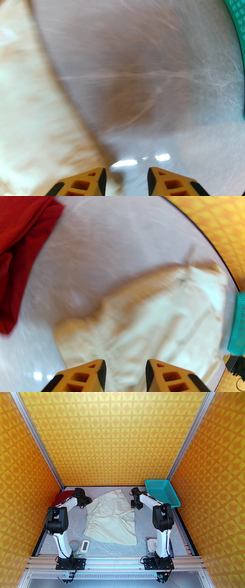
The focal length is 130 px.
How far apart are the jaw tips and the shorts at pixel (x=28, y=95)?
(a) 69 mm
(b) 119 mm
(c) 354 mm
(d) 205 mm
b
